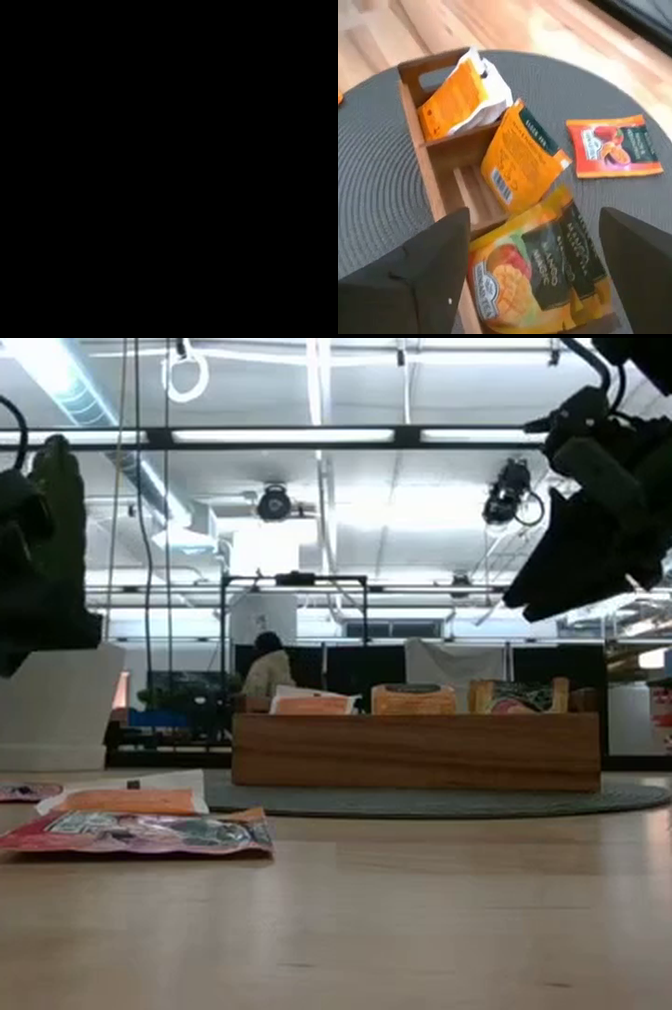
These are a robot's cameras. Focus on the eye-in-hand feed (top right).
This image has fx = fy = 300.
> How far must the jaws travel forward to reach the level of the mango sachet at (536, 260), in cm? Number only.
3.7
